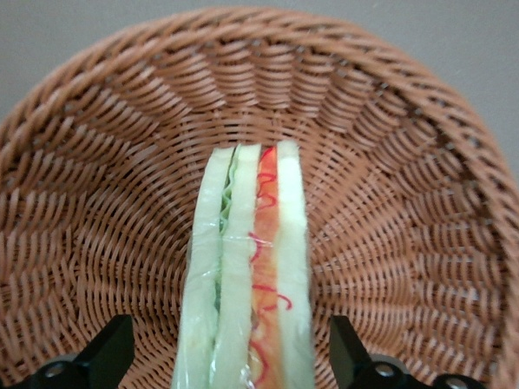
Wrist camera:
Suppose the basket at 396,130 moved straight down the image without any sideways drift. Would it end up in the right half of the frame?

yes

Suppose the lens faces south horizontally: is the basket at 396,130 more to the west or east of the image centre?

west

